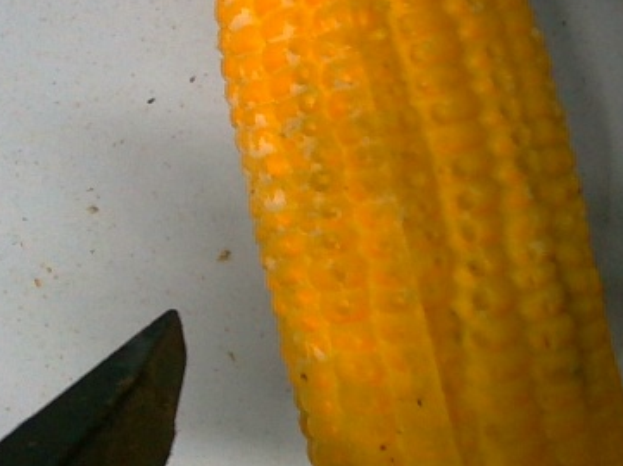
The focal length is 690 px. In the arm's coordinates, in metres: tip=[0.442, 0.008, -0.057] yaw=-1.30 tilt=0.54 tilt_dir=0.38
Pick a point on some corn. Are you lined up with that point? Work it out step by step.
Corn: pixel (415, 195)
Going straight down, the gripper lands at: (444, 328)
Error right in the image ~ -0.005 m
Error up in the image ~ 0.020 m
Image right, in the arm's axes = (cos(yaw), sin(yaw)) = (cos(-1.30), sin(-1.30)) = (0.267, -0.964)
Image up, in the arm's axes = (-sin(yaw), cos(yaw)) = (0.964, 0.267)
Move = error right * image right + error up * image up = -0.005 * (0.267, -0.964) + 0.020 * (0.964, 0.267) = (0.018, 0.010) m
Goal = tip + move = (0.442, 0.008) + (0.018, 0.010) = (0.460, 0.018) m
Length of the move = sqrt(0.018**2 + 0.010**2) = 0.021 m
Lined up (within 0.02 m)? 0.021 >= 0.02, so no
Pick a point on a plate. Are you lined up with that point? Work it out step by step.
Plate: pixel (42, 192)
Going straight down, the gripper lands at: (444, 328)
Error right in the image ~ -0.080 m
Error up in the image ~ 0.018 m
Image right, in the arm's axes = (cos(yaw), sin(yaw)) = (cos(-1.30), sin(-1.30)) = (0.267, -0.964)
Image up, in the arm's axes = (-sin(yaw), cos(yaw)) = (0.964, 0.267)
Move = error right * image right + error up * image up = -0.080 * (0.267, -0.964) + 0.018 * (0.964, 0.267) = (-0.004, 0.082) m
Goal = tip + move = (0.442, 0.008) + (-0.004, 0.082) = (0.438, 0.090) m
Length of the move = sqrt((-0.004)**2 + 0.082**2) = 0.082 m
Lined up (within 0.02 m)? 0.082 >= 0.02, so no
